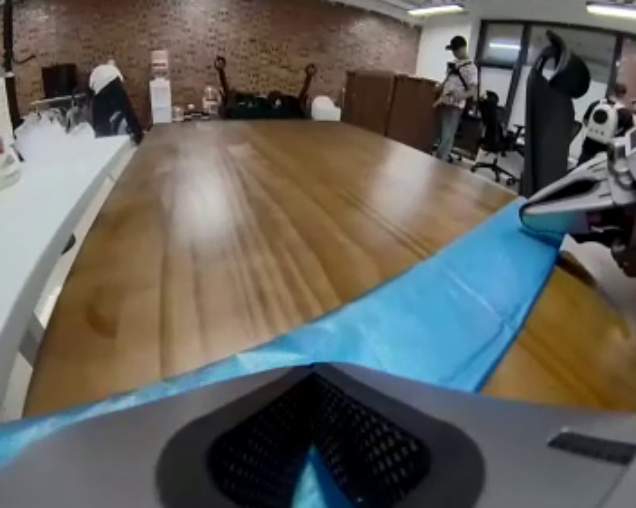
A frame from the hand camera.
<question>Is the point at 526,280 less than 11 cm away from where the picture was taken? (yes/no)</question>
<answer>no</answer>
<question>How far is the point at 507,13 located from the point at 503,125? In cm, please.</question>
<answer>251.2 cm</answer>
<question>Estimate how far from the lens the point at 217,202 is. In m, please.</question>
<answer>0.273 m</answer>
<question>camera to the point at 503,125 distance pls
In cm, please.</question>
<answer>300.1 cm</answer>
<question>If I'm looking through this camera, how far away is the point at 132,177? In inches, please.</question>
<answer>12.1 in</answer>
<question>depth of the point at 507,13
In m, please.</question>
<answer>3.087 m</answer>
